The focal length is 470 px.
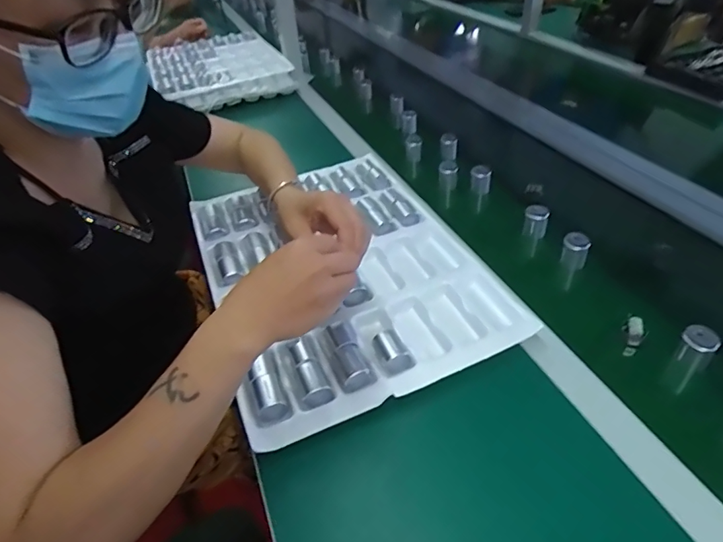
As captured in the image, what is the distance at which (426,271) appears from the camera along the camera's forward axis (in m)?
0.586

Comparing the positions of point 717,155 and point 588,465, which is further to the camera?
point 717,155

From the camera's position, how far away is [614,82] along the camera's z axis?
1.228 metres

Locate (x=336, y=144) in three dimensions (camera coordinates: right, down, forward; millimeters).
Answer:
(-62, -314, 1157)

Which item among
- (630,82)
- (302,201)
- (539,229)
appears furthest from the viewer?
(630,82)

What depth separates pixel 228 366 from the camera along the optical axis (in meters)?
0.366

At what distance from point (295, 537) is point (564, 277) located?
0.448 m

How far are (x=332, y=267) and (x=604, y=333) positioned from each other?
37.1 cm

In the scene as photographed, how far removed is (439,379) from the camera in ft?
1.527

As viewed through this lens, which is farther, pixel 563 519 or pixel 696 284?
pixel 696 284

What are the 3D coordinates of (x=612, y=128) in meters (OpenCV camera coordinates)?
(0.717, -0.408, 1.317)

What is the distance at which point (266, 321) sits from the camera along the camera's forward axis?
37.7cm

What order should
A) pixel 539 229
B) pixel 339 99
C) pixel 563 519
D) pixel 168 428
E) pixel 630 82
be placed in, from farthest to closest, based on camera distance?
1. pixel 630 82
2. pixel 339 99
3. pixel 539 229
4. pixel 563 519
5. pixel 168 428

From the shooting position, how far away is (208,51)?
3.965ft

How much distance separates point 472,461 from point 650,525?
0.150 metres

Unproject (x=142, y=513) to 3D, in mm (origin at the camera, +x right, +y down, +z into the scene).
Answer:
(-157, 174, 348)

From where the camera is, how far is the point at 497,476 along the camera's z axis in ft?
1.472

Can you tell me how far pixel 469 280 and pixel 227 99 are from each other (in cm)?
73.0

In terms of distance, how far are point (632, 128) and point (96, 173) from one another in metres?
1.313

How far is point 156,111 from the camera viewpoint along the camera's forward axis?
57.8 cm

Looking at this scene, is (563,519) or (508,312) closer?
(563,519)

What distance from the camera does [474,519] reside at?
439mm

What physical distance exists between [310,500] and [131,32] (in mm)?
420
